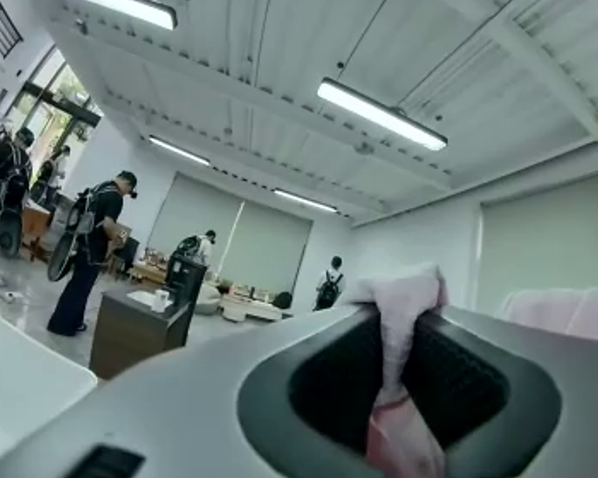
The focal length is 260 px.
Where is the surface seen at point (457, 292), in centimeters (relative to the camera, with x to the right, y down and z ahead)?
(184.9, 75.1, 280.9)

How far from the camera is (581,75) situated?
84.4 cm

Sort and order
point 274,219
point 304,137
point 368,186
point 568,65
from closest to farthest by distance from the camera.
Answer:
point 568,65 → point 304,137 → point 368,186 → point 274,219

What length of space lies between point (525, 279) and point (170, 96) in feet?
16.70

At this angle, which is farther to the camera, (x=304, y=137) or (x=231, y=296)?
(x=231, y=296)

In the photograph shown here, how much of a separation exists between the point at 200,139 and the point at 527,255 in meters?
5.04

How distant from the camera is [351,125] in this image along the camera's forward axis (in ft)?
8.75

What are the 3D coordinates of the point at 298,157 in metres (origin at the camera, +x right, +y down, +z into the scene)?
(-0.052, -1.257, 4.023)

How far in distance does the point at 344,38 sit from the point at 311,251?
409.1 cm

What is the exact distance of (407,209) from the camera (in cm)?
402.2

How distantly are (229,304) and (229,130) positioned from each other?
3.54 metres

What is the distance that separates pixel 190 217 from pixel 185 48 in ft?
11.60

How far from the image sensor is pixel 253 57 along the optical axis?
2129 mm

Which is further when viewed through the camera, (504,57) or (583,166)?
(583,166)

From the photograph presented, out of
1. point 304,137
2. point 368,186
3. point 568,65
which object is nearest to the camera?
point 568,65

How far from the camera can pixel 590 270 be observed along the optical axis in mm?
1351

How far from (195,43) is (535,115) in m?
3.35

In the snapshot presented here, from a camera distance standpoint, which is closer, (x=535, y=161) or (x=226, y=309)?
(x=535, y=161)

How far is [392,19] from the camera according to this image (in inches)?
48.73

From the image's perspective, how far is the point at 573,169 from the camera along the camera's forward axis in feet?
4.82

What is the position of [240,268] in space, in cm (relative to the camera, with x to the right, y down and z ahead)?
(-120.2, 61.8, 564.7)

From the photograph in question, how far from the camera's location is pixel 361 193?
15.189 feet

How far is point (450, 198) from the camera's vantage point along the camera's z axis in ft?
10.81
